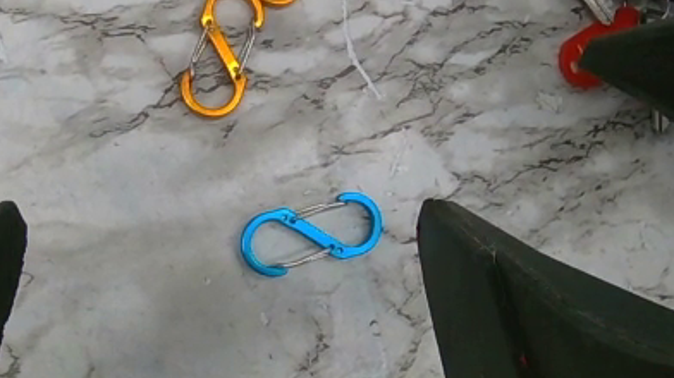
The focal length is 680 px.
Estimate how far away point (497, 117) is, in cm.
26.4
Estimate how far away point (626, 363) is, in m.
0.069
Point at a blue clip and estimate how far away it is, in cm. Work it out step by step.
Location: (334, 248)
Edges: (241, 252), (381, 216)
Span in pixels = sqrt((381 - 241)^2 + (252 - 216)^2) = 145 px
Physical span ≈ 5.2 cm
Distance = focal length * physical span / span in pixels = 680 * 5.2 / 145 = 24.4 cm
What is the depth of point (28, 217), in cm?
22.5
